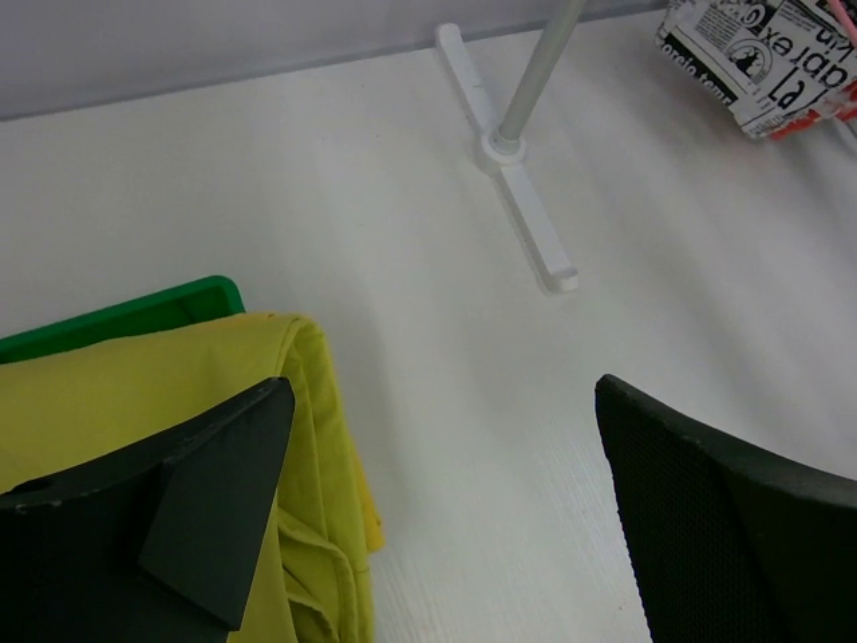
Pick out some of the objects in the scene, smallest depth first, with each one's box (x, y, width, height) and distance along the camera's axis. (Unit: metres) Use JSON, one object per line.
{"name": "yellow cloth", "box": [0, 315, 383, 328], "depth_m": 0.339}
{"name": "green plastic tray", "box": [0, 276, 244, 87], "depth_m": 0.463}
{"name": "red and white package", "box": [656, 0, 201, 138], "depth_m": 0.529}
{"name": "white metal stand", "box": [437, 0, 148, 293], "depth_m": 0.584}

